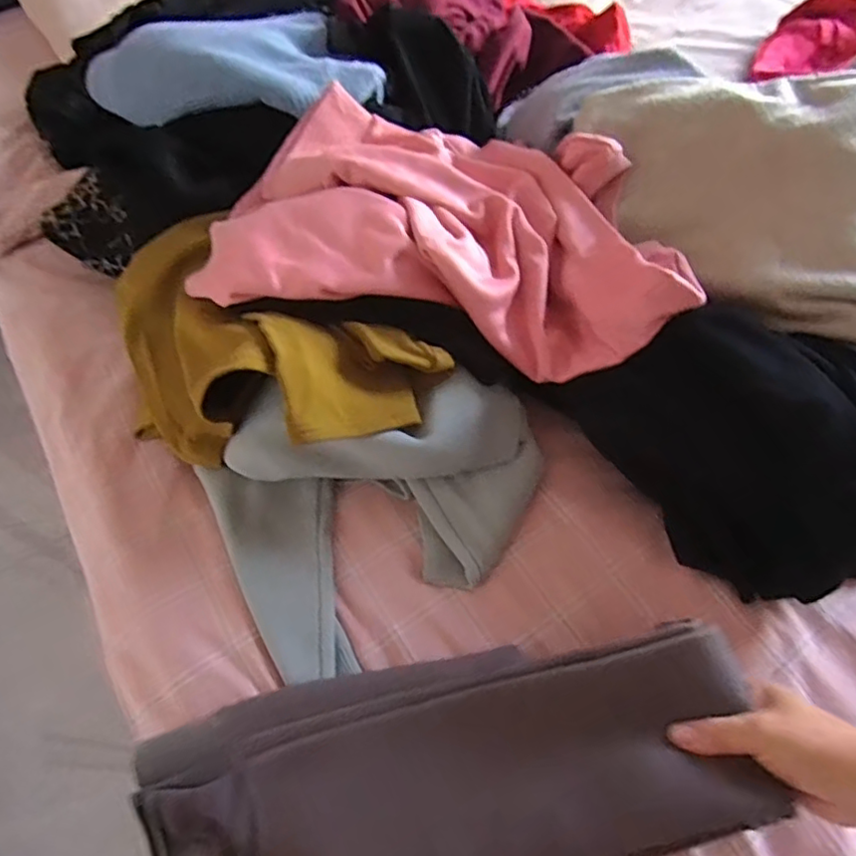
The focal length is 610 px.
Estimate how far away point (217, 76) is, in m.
0.678
